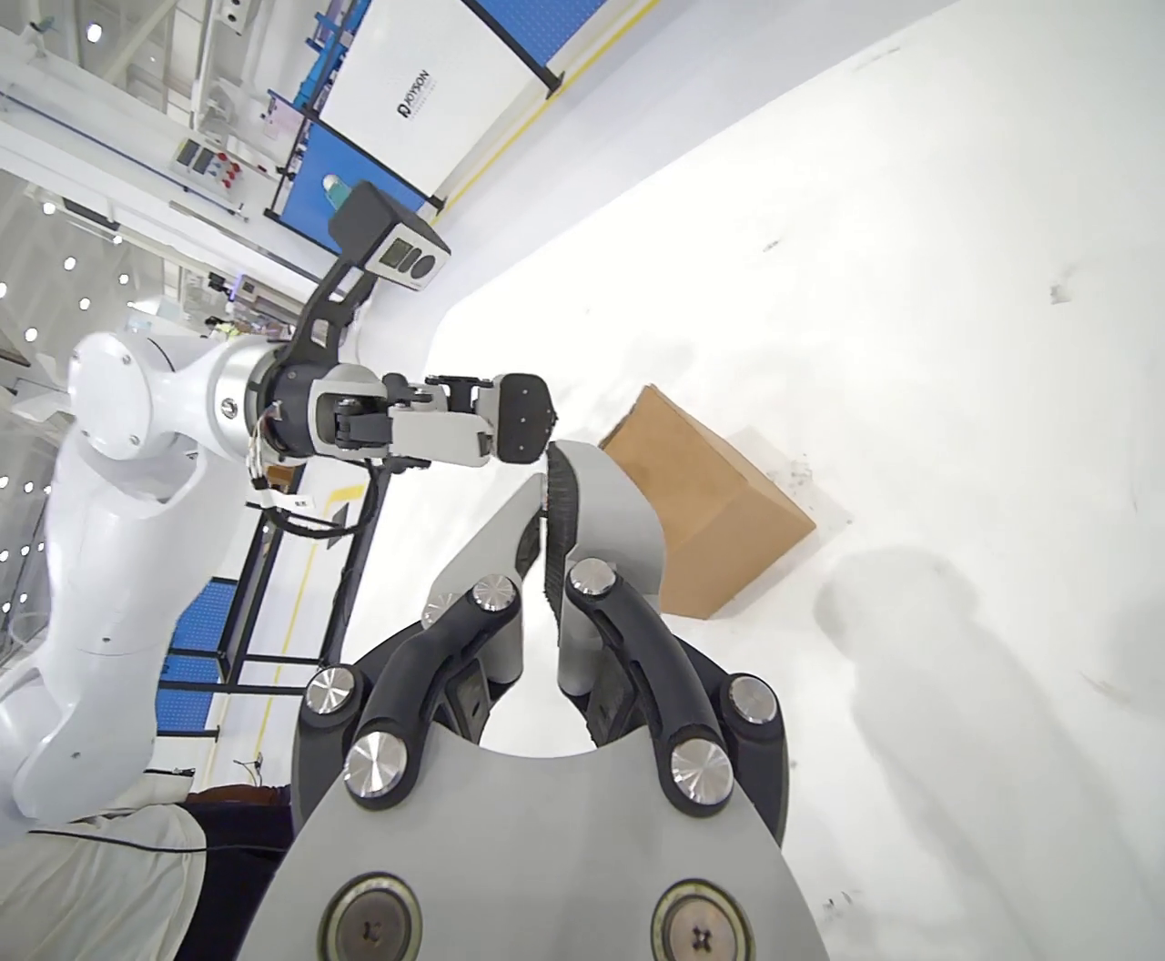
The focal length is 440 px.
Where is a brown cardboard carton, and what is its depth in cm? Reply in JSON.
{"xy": [725, 519], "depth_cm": 19.2}
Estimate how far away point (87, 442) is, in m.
0.250
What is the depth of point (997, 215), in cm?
20.1
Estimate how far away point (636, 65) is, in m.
1.889
